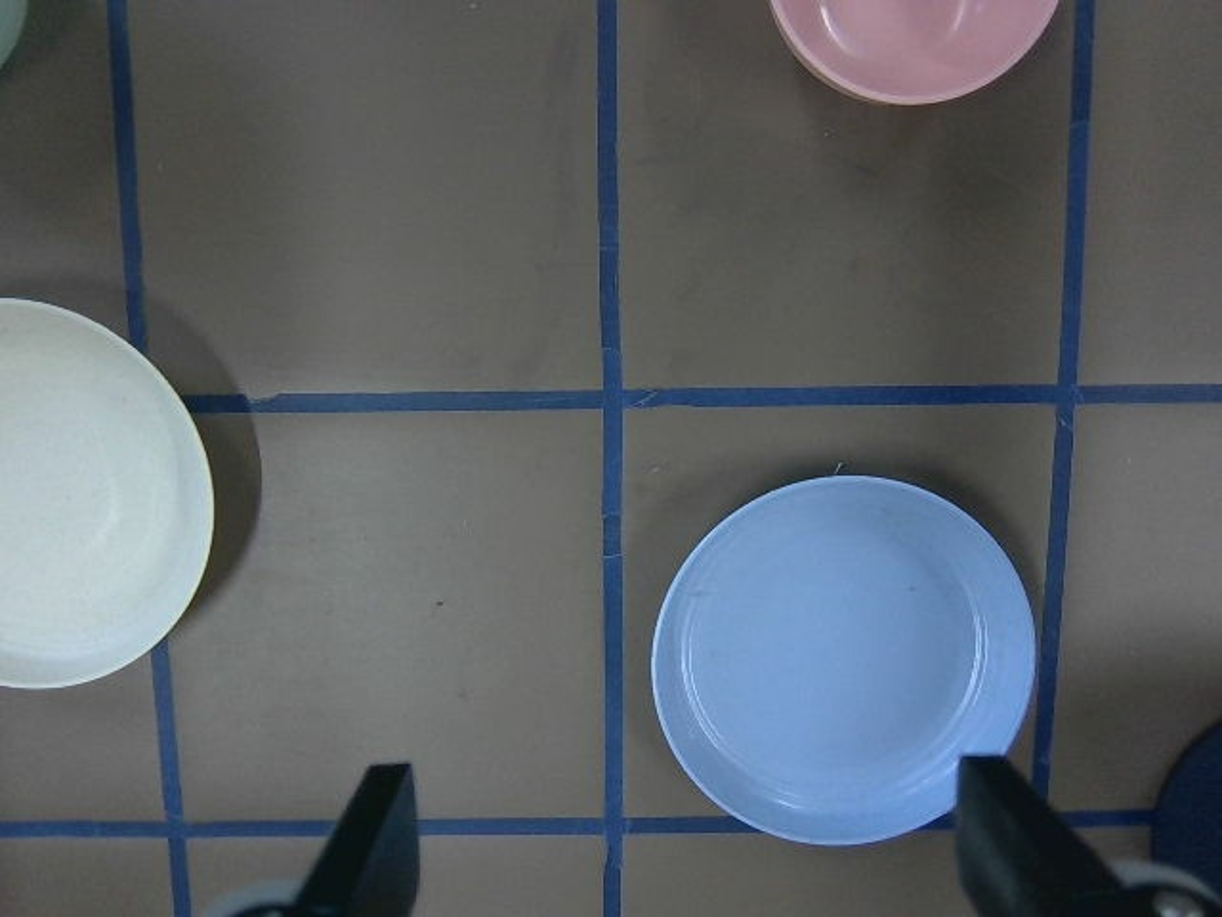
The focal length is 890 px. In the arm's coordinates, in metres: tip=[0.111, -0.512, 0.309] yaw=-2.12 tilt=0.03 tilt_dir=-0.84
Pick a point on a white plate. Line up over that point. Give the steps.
White plate: at (104, 467)
Where the gripper would land: (637, 526)
Error right in the image ≈ -0.275 m
Error up in the image ≈ 0.039 m
Image right, in the arm's axes = (cos(yaw), sin(yaw)) = (cos(-2.12), sin(-2.12)) = (-0.522, -0.853)
Image up, in the arm's axes = (-sin(yaw), cos(yaw)) = (0.853, -0.522)
Move = error right × image right + error up × image up = -0.275 × (-0.522, -0.853) + 0.039 × (0.853, -0.522) = (0.177, 0.214) m
New position = tip + move = (0.111, -0.512) + (0.177, 0.214) = (0.288, -0.298) m
Distance to move = √(0.177² + 0.214²) = 0.278 m
Lined up to begin with (within 0.02 m)? 0.278 ≥ 0.02, so no
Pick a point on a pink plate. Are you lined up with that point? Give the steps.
Pink plate: at (902, 52)
Where the gripper would land: (637, 526)
Error right in the image ≈ 0.133 m
Error up in the image ≈ 0.235 m
Image right, in the arm's axes = (cos(yaw), sin(yaw)) = (cos(-2.12), sin(-2.12)) = (-0.522, -0.853)
Image up, in the arm's axes = (-sin(yaw), cos(yaw)) = (0.853, -0.522)
Move = error right × image right + error up × image up = 0.133 × (-0.522, -0.853) + 0.235 × (0.853, -0.522) = (0.131, -0.236) m
New position = tip + move = (0.111, -0.512) + (0.131, -0.236) = (0.242, -0.748) m
Distance to move = √(0.131² + (-0.236)²) = 0.270 m
Lined up (within 0.02 m)? 0.270 ≥ 0.02, so no
